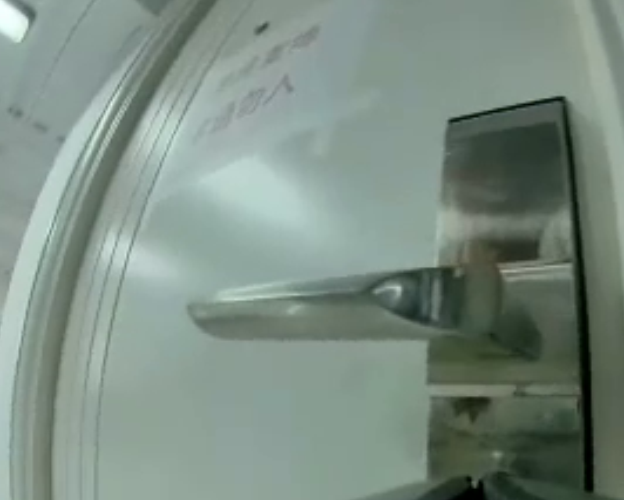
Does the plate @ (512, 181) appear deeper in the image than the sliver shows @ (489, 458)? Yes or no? yes
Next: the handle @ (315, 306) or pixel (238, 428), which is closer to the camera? the handle @ (315, 306)
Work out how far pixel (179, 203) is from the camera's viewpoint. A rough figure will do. approximately 17 inches
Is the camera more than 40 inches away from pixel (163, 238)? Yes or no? no
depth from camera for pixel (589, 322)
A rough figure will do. approximately 4 inches
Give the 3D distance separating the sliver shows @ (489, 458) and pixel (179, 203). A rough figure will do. approximately 16 inches
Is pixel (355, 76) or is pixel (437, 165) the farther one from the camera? pixel (355, 76)
